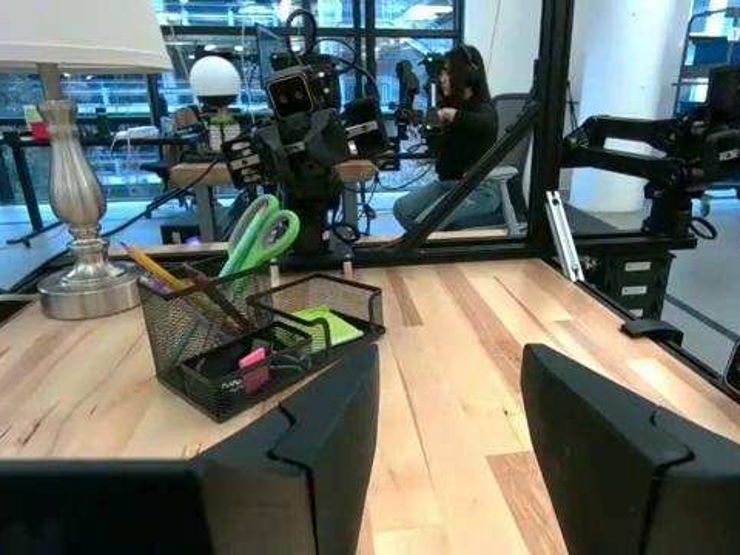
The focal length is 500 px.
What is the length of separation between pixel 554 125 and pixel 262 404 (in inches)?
21.44

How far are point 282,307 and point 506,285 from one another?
308 mm

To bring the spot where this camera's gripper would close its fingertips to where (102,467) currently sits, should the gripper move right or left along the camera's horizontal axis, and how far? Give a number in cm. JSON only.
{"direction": "left", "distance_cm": 3.8}

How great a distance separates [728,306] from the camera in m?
2.373

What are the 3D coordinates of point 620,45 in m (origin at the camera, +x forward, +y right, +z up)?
(3.352, 1.751, 1.624)

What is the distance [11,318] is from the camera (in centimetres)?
63.2

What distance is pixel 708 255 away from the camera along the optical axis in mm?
3098

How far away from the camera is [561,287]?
26.14 inches

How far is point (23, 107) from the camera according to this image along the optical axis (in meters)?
4.175

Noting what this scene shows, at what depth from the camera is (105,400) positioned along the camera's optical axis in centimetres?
45.2

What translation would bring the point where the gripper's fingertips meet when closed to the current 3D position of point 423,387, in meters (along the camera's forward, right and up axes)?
(0.340, 0.030, -0.079)

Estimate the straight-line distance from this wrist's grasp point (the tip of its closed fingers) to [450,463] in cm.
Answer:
27.2

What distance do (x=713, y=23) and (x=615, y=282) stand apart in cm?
402.6

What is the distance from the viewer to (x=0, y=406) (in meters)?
0.452

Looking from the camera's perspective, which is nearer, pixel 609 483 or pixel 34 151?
pixel 609 483

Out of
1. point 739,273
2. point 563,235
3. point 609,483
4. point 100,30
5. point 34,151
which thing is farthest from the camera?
point 34,151

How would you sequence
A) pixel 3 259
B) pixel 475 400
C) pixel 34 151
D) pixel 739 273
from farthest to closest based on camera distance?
1. pixel 34 151
2. pixel 3 259
3. pixel 739 273
4. pixel 475 400

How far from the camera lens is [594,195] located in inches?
146.61

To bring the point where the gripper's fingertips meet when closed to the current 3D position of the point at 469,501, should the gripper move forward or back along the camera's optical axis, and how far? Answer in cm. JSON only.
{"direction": "forward", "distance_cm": 21.0}

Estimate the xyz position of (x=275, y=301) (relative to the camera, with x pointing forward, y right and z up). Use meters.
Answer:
(0.541, -0.100, -0.026)

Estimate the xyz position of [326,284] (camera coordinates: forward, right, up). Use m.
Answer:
(0.594, -0.050, -0.008)

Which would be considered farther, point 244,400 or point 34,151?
point 34,151

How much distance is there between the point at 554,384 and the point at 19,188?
17.161 ft

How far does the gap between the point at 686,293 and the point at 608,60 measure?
184.0 cm

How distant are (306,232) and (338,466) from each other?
683mm

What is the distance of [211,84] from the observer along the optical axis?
2.013 metres

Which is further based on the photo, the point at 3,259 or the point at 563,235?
the point at 3,259
